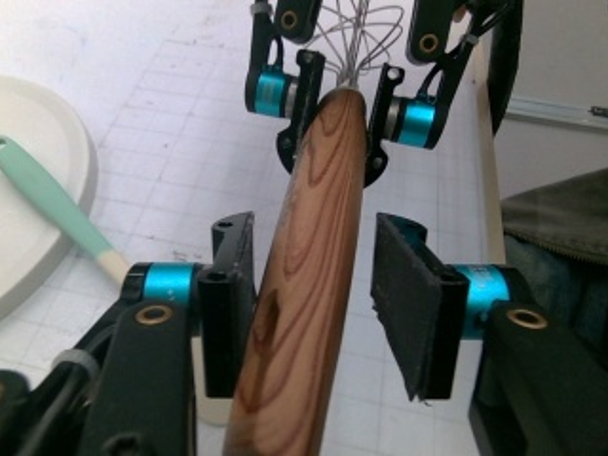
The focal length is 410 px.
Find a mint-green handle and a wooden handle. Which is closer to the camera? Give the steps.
Mint-green handle: at (25, 171), depth: about 22.3 cm
Wooden handle: at (282, 394), depth: about 6.8 cm
Depths: 6.8 < 22.3
Closer to the camera: wooden handle
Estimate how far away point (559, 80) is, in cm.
127.8
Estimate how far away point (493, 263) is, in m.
0.220
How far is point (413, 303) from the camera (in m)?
0.077
